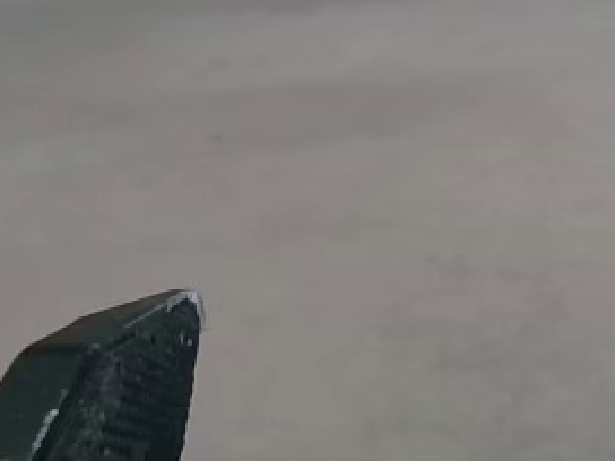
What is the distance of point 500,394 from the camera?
0.16m

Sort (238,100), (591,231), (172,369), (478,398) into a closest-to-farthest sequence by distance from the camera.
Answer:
(172,369) < (478,398) < (591,231) < (238,100)

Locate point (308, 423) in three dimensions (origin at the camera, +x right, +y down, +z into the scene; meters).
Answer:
(0.001, 0.034, 0.159)

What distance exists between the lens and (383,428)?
0.516 ft

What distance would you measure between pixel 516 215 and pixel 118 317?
5.14 inches

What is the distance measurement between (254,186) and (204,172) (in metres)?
0.01

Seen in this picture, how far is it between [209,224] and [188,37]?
8.3 centimetres

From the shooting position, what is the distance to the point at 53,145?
224 mm

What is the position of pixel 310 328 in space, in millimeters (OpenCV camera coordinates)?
(1, 19, 176)

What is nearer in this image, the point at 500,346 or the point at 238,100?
the point at 500,346

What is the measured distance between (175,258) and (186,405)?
0.10m

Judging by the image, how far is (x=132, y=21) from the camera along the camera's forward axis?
0.27 meters

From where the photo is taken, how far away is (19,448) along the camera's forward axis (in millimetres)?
68

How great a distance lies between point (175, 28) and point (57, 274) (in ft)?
0.33

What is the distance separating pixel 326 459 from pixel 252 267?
0.165 feet

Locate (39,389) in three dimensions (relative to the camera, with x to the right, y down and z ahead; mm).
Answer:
(-21, 13, 74)

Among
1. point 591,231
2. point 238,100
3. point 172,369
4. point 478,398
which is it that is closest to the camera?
point 172,369

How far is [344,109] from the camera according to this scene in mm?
232

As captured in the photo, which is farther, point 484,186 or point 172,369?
point 484,186

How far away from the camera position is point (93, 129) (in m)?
0.23

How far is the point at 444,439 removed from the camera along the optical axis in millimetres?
155

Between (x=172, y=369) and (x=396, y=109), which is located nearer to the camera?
(x=172, y=369)

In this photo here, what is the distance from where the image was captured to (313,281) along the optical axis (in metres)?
0.19
